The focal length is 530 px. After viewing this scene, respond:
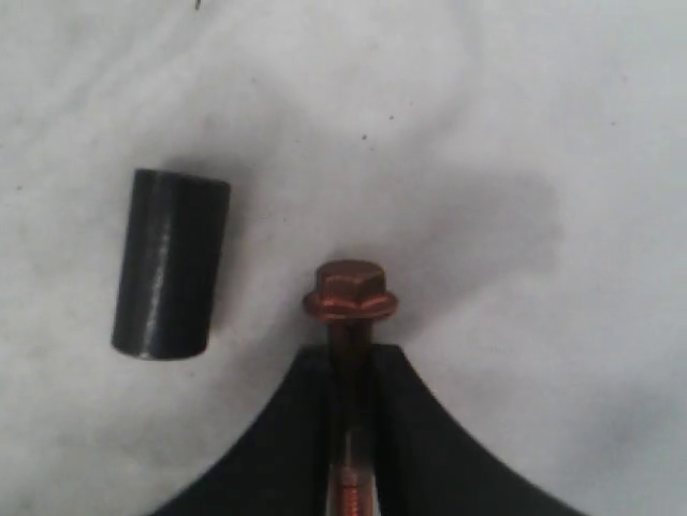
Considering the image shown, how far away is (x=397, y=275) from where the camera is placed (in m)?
0.14

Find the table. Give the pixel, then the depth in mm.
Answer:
(537, 108), 141 mm

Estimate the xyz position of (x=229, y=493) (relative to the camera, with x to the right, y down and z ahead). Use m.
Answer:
(-0.014, 0.031, 0.065)

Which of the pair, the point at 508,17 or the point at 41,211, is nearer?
the point at 41,211

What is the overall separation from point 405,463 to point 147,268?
0.06 meters

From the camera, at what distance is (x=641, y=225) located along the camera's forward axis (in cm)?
15.8

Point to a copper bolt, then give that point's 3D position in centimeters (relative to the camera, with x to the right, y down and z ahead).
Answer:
(349, 306), at (0.1, 1.5, 11.0)

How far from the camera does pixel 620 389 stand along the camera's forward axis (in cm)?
16.5

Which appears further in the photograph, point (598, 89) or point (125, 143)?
point (598, 89)

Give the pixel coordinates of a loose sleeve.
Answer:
[170,263]

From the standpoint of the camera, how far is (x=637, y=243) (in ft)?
0.52

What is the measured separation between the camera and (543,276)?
5.95 inches

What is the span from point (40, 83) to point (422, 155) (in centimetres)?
8.5

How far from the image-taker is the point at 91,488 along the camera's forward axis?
0.404 feet

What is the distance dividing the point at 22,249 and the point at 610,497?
0.596ft

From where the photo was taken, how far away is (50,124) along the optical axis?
0.353 feet

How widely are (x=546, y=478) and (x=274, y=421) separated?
0.376 feet

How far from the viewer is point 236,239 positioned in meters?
0.12

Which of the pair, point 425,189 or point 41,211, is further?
point 425,189

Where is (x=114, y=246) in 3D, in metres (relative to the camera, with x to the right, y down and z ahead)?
(-0.050, 0.003, 0.116)
